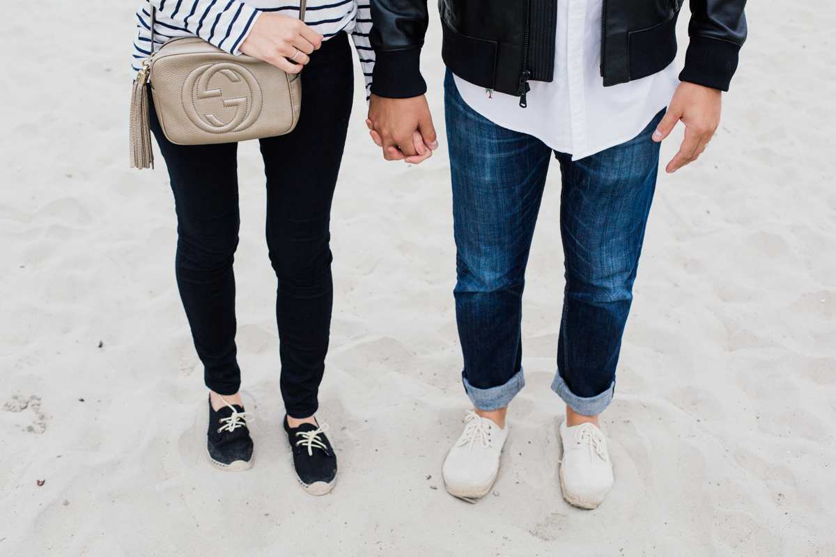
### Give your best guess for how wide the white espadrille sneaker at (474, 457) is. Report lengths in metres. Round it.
0.1 m

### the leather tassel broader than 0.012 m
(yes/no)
yes

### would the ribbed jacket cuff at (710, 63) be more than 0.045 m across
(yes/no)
yes

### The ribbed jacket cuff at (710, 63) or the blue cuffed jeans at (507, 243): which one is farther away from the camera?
the blue cuffed jeans

